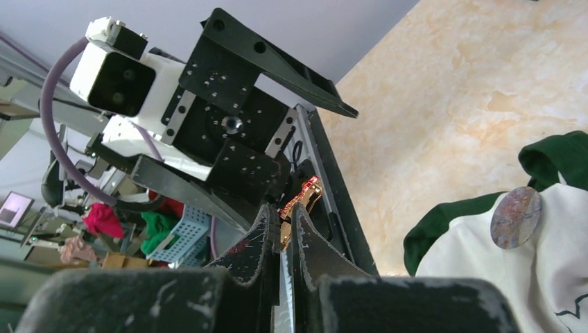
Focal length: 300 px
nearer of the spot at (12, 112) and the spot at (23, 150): the spot at (12, 112)
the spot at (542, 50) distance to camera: 36.1 centimeters
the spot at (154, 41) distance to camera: 62.2 centimeters
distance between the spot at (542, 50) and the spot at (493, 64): 5.3 centimeters
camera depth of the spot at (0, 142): 264.3 centimeters
